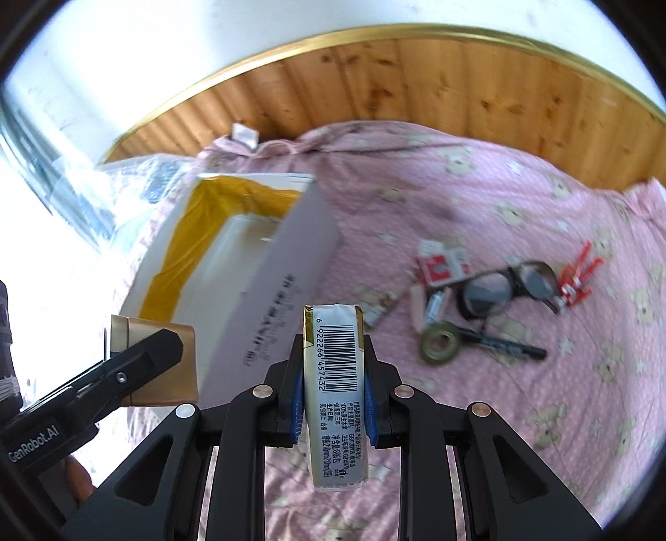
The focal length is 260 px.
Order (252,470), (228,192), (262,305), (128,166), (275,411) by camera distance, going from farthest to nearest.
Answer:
(128,166) > (228,192) > (262,305) > (275,411) > (252,470)

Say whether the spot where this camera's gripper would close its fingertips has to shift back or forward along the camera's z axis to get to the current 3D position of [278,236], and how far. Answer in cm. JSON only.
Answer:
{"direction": "forward", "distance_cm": 10.6}

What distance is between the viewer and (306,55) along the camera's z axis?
29.0 centimetres

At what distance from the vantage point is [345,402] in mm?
87

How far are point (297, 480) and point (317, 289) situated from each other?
250mm

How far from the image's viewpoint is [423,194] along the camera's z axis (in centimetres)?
33.7

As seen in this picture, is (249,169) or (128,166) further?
(128,166)

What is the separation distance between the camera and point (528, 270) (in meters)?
0.244

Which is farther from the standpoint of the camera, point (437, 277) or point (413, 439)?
point (437, 277)

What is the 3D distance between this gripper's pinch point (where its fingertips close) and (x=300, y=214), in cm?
16.2

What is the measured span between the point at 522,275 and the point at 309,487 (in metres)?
0.352

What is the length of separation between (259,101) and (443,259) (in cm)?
43.8

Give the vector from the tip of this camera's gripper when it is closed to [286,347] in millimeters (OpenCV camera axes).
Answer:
(-54, 51, 171)

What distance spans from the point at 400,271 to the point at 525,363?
19.5 cm

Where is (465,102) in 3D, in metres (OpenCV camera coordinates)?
(0.200, -0.255, 0.274)

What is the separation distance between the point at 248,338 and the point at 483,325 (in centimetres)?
24.7

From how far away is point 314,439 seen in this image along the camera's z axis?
0.082m

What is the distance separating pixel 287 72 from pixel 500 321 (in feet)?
1.592

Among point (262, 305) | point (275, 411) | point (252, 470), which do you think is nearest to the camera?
point (252, 470)

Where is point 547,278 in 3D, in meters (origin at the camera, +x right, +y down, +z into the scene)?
(0.269, 0.004, 0.232)

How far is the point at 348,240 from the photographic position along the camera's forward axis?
361 millimetres

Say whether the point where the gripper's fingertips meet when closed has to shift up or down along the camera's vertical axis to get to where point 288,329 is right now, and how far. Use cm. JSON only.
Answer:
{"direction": "down", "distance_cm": 2.7}

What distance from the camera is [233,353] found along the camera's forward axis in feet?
0.716

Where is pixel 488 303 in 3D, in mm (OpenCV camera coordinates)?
(176, 31, 246)

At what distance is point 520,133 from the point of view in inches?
10.58

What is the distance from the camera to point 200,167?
20.09 inches

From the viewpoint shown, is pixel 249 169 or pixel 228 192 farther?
pixel 249 169
